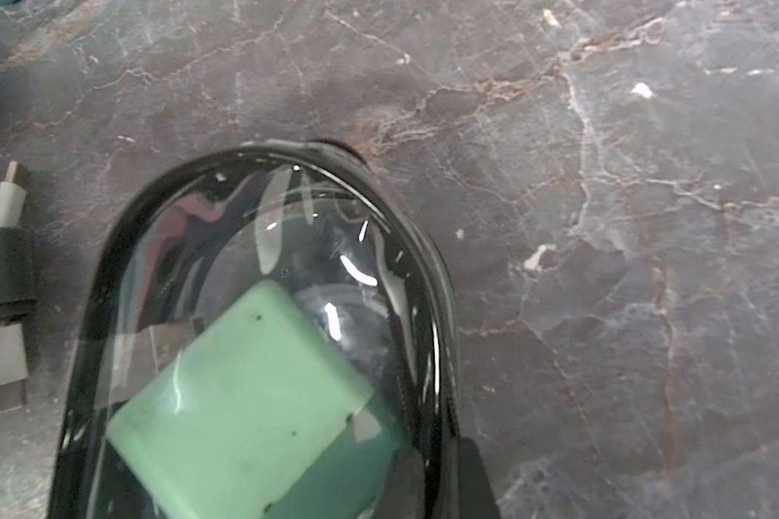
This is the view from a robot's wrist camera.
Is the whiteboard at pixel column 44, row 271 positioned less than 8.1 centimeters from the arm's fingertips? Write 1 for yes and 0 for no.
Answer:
This photo doesn't show any whiteboard.
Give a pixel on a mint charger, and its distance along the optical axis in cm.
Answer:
column 250, row 427, 9 centimeters
